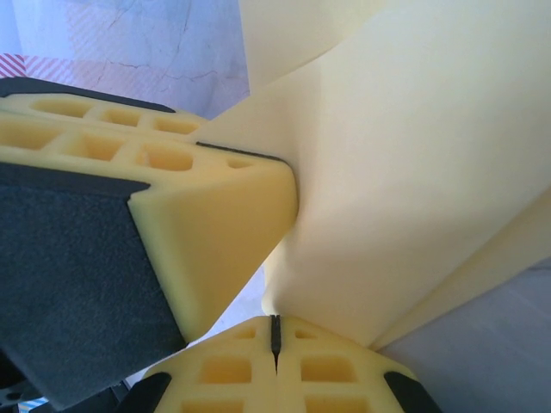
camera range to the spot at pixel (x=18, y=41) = 0.46 meters
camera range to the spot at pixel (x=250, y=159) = 0.08 meters
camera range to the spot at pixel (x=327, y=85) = 0.07 meters
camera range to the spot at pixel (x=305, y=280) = 0.09 meters
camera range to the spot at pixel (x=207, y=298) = 0.07 meters
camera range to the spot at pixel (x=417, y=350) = 0.07 meters
